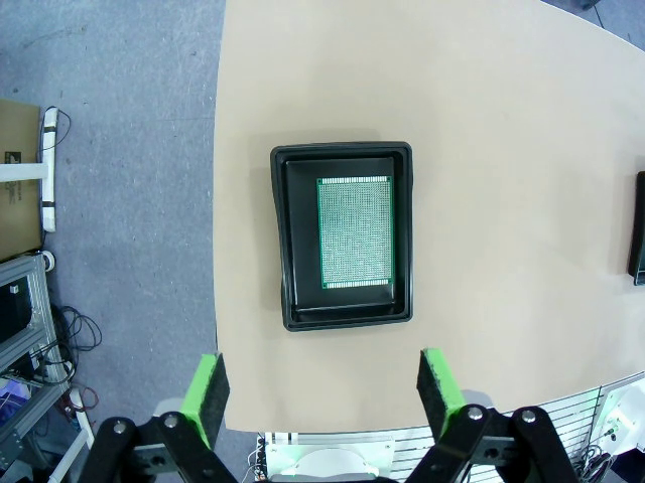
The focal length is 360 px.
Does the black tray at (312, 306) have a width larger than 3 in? Yes.
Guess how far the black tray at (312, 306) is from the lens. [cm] 40.0 cm.
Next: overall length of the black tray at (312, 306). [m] 0.189 m.
